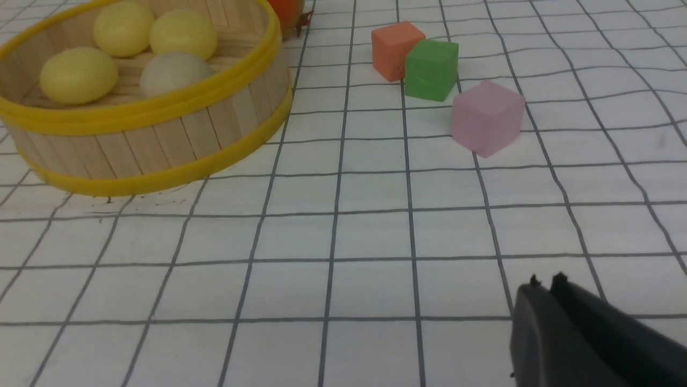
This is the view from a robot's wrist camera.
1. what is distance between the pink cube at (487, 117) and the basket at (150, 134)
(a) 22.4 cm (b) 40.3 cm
(a)
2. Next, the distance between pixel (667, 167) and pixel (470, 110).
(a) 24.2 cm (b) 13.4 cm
(b)
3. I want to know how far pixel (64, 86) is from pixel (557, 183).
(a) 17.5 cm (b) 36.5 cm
(b)
